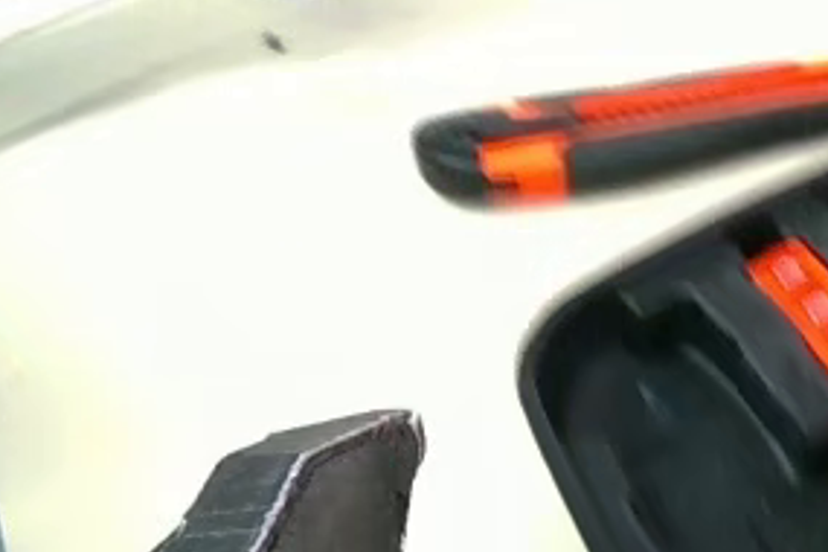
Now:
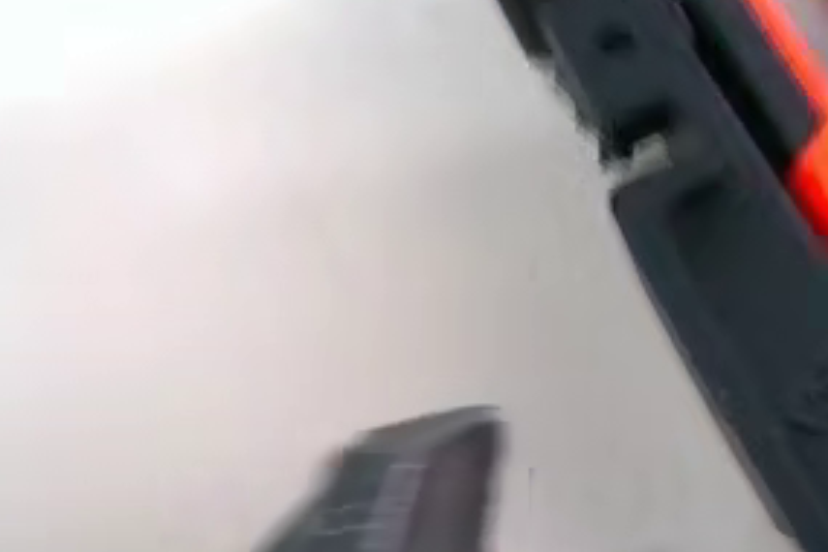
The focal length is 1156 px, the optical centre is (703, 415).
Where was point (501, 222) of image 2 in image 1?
out of view
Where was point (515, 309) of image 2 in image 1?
out of view
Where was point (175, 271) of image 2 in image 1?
out of view
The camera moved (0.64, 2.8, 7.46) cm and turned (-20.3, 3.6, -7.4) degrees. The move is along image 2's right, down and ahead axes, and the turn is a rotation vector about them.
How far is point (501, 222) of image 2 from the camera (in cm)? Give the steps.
Same point in image 1: out of view, so can't triangulate
Estimated depth ≈ 15.0 cm
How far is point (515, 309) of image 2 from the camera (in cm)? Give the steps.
Same point in image 1: out of view, so can't triangulate
Estimated depth ≈ 14.7 cm
